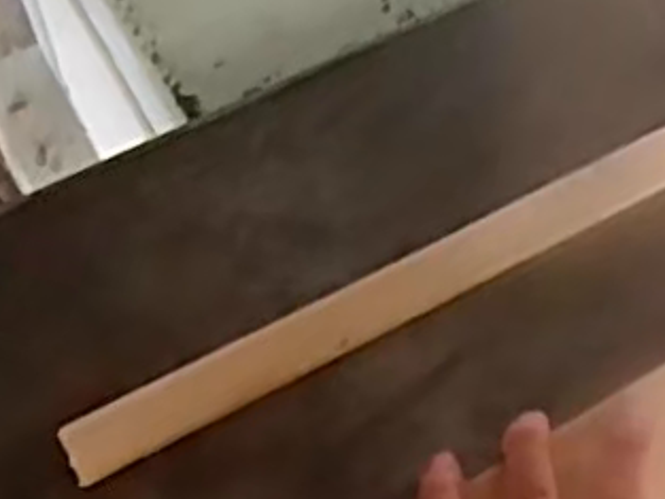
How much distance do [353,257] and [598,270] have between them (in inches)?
4.11

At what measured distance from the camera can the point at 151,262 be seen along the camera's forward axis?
522 mm

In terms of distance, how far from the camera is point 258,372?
0.492 metres

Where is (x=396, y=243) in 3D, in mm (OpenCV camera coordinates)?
(28, -3, 531)

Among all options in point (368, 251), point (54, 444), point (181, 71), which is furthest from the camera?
point (181, 71)

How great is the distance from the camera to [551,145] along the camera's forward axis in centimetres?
54.9

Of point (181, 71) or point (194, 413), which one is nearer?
point (194, 413)

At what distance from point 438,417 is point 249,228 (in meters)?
0.114

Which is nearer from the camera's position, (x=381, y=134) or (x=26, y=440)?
(x=26, y=440)

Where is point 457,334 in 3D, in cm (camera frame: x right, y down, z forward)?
(5.2, 3.5, 50.7)

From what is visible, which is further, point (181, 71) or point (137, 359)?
point (181, 71)

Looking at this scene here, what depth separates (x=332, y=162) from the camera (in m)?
0.539

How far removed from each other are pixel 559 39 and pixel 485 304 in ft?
0.446

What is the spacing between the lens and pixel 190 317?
512 mm

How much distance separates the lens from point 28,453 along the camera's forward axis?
0.479m

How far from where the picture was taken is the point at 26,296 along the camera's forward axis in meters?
0.516

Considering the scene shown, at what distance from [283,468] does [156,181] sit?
141 millimetres

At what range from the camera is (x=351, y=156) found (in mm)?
541

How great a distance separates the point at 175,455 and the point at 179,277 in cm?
7.7

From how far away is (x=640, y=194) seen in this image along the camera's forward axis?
53.6 cm

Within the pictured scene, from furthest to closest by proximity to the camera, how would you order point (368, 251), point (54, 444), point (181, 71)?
1. point (181, 71)
2. point (368, 251)
3. point (54, 444)

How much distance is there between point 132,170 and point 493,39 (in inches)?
6.85

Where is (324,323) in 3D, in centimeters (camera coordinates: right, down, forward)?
(-0.3, 3.0, 50.1)
